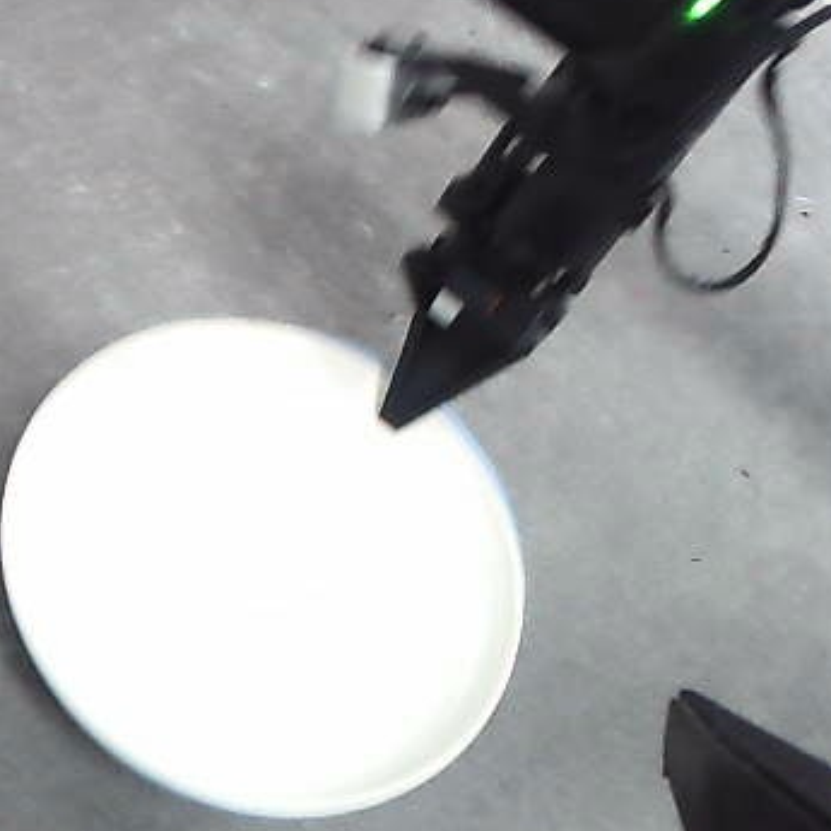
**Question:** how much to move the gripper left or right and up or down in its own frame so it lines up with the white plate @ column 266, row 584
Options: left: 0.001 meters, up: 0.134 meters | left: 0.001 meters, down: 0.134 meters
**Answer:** left: 0.001 meters, down: 0.134 meters

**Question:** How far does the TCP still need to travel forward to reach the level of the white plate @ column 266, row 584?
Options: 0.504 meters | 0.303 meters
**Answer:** 0.303 meters

